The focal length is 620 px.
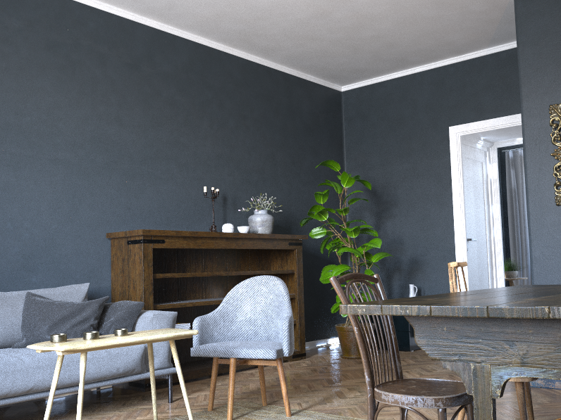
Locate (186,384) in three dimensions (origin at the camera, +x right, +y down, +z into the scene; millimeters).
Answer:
(-713, 1326, 4740)

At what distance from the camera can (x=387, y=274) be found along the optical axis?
22.6ft

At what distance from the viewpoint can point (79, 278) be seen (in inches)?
183

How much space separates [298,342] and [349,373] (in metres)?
0.94

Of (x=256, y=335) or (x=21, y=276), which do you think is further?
(x=21, y=276)

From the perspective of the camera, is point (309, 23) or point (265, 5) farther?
point (309, 23)

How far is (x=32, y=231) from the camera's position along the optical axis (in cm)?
441

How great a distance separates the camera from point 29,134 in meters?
4.47

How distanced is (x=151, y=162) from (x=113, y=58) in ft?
2.88

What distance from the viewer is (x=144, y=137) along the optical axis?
522cm

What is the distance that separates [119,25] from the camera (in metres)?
5.13

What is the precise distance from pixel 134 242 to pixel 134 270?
208 millimetres

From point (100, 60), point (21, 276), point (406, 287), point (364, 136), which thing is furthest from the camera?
point (364, 136)

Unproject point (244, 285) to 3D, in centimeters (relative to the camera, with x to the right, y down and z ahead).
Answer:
(-23, 48, 397)

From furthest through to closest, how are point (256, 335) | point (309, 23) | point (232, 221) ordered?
1. point (232, 221)
2. point (309, 23)
3. point (256, 335)

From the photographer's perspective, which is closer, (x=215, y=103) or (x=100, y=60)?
(x=100, y=60)

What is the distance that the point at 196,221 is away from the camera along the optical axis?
18.3ft

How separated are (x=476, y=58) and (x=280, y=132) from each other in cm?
214

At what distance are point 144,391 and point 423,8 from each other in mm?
3784

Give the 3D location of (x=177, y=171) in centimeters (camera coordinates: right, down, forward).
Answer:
(-89, -34, 545)

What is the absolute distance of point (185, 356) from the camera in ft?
17.3

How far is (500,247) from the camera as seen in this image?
7025 mm

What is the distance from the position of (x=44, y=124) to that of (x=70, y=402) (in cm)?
196
